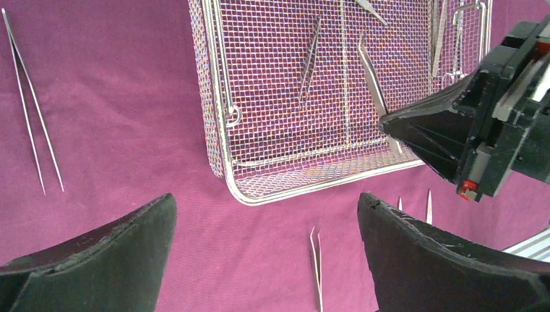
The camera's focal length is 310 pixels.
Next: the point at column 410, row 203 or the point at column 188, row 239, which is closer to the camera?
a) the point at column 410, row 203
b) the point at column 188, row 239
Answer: b)
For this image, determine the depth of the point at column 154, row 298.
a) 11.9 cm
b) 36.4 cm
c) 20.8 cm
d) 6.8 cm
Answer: a)
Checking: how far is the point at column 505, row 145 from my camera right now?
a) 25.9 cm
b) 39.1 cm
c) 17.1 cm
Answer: c)
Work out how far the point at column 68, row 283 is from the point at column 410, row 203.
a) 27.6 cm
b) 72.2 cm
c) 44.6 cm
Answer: c)
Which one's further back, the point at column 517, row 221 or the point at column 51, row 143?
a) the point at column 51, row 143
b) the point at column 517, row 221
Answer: b)
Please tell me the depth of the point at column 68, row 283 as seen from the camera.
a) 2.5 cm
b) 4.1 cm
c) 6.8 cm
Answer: c)
